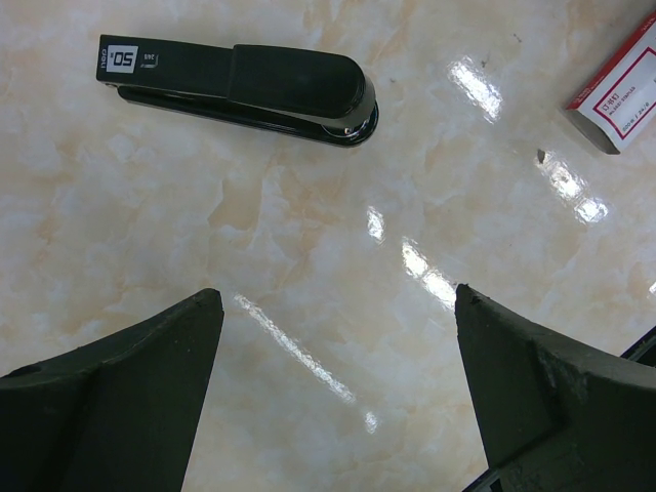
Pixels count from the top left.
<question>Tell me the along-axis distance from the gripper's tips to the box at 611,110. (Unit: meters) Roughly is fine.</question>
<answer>Approx. 0.12 m.</answer>
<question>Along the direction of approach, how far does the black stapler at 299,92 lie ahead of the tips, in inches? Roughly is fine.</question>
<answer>Approx. 3 in.</answer>
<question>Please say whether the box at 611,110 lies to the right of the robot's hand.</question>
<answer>Yep.</answer>
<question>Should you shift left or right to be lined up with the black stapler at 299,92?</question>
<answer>Left.</answer>
